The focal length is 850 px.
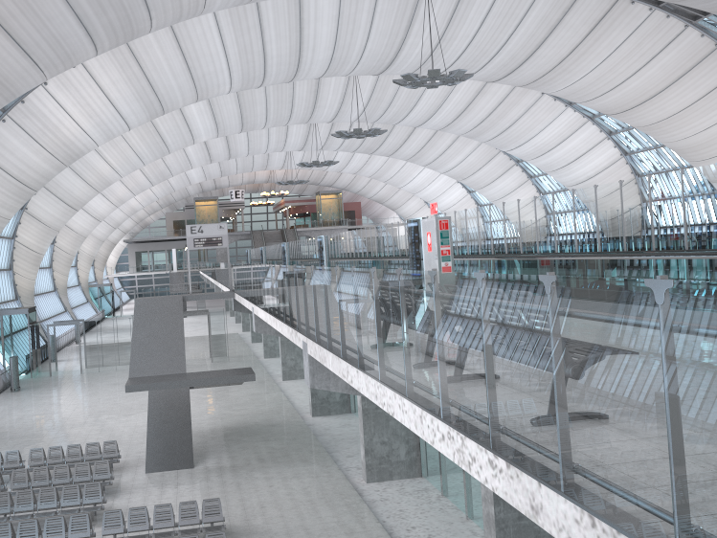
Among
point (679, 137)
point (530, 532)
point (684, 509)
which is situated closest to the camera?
point (684, 509)

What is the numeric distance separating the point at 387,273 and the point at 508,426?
2.77m

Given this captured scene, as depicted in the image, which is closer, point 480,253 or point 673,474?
point 673,474

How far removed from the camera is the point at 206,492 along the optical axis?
902 inches

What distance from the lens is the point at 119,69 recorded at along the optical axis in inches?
1634

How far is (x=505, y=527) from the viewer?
13.4 meters

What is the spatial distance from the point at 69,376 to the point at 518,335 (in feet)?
158

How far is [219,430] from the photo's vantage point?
102 ft

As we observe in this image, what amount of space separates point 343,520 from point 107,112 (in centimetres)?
3058

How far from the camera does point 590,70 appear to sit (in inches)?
1952

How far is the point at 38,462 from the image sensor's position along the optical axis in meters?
25.4

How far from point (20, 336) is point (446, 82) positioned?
93.1 ft

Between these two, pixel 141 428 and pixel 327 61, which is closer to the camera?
pixel 141 428

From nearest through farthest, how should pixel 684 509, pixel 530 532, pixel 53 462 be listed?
1. pixel 684 509
2. pixel 530 532
3. pixel 53 462

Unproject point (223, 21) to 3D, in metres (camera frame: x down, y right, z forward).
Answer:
(-12.22, -6.67, 41.38)

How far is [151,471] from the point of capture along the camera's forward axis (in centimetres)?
2545

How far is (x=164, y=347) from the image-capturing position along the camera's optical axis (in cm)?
2677

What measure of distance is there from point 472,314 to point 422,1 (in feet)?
134

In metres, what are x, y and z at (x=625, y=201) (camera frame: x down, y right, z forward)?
(-1.23, 4.86, 15.52)

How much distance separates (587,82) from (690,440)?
50.9 meters

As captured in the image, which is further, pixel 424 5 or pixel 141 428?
pixel 424 5

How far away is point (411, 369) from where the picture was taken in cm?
678

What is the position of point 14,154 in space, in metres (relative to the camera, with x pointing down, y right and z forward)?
(-5.77, -17.35, 42.31)
